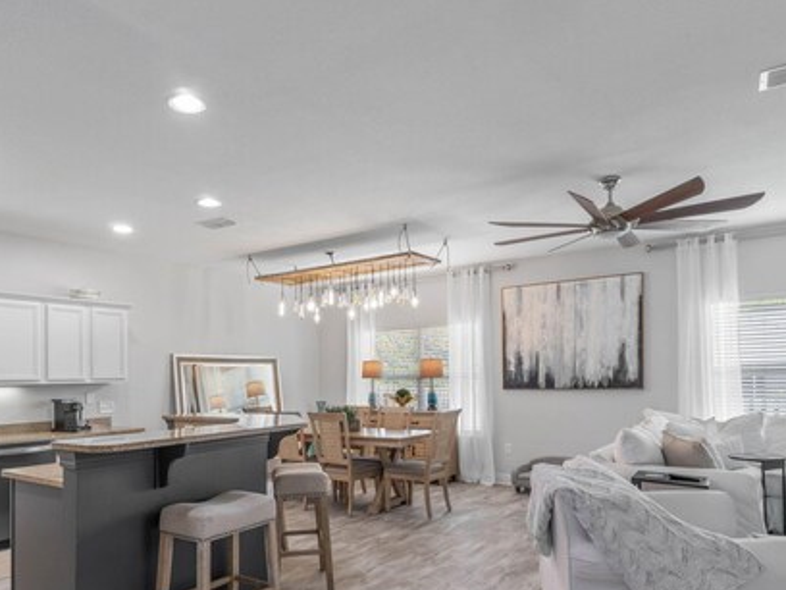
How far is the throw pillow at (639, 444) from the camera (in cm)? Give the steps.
Edges: (614, 446), (660, 446)
Real size ~ 33.6 cm
Apparent size = 660 - 614 = 46 px
Focal length ~ 600 px
Depth = focal length * real size / apparent size = 600 * 33.6 / 46 = 438.3 cm
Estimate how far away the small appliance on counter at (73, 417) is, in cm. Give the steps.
Edges: (52, 426), (90, 426)
Real size ~ 33.2 cm
Apparent size = 90 - 52 = 38 px
Depth = focal length * real size / apparent size = 600 * 33.2 / 38 = 524.2 cm
